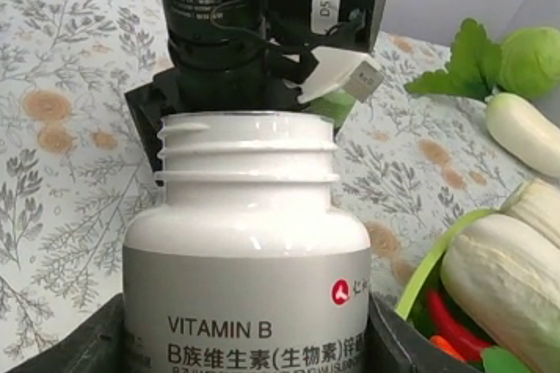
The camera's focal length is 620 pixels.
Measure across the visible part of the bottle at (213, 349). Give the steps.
Physical size ≈ 4.5 cm
Edge pixels: (126, 349), (363, 349)
Apparent size = 363 - 126 = 237 px
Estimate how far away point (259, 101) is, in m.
0.375
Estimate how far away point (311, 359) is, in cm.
10.8
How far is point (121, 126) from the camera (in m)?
0.520
